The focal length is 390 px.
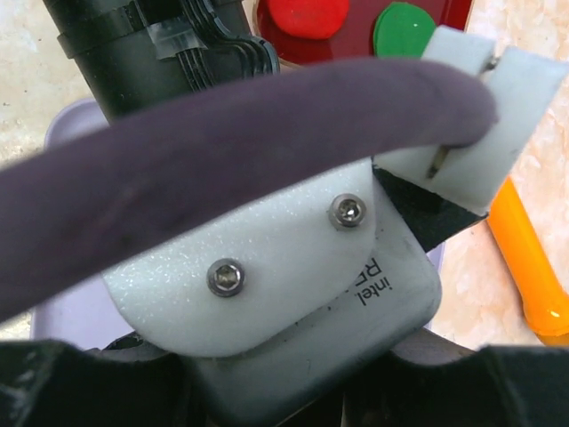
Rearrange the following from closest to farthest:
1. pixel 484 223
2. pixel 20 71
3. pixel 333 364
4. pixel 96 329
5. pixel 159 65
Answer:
pixel 333 364
pixel 159 65
pixel 20 71
pixel 96 329
pixel 484 223

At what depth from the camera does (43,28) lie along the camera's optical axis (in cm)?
24.2

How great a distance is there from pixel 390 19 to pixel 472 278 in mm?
246

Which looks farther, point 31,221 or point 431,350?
point 431,350

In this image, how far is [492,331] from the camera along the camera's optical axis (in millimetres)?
379

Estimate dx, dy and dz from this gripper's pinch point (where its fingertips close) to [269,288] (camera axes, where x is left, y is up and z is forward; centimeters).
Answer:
(0.4, 1.1, -9.3)

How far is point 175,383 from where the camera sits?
0.061 meters

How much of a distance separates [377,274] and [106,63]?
9.7cm

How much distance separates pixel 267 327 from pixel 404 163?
3.2cm

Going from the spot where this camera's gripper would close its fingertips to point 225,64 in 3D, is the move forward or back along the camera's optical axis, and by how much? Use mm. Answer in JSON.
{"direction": "back", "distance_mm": 36}

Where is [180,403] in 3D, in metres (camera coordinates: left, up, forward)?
(0.017, -0.031, 0.063)

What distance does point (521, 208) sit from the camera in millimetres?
335

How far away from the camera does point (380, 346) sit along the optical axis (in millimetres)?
61

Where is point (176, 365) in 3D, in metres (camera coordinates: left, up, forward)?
(0.017, -0.024, 0.062)

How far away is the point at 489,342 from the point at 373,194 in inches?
15.53

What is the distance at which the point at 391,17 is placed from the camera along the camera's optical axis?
0.972 feet

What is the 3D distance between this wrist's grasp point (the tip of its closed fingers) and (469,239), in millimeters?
271

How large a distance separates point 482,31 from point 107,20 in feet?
1.109

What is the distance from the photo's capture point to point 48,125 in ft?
0.817

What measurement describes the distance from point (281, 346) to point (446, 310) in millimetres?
346

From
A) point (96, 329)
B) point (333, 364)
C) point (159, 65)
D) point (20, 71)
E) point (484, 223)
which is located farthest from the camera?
point (484, 223)

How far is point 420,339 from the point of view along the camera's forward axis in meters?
0.075

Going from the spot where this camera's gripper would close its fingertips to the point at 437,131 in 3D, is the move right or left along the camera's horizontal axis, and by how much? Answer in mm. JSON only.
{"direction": "right", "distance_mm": 19}

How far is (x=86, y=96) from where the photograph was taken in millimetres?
253

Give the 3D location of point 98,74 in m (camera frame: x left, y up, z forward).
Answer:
(0.054, 0.040, 0.113)

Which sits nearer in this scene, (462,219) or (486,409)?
(486,409)

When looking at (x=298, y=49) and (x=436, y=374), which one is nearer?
(x=436, y=374)
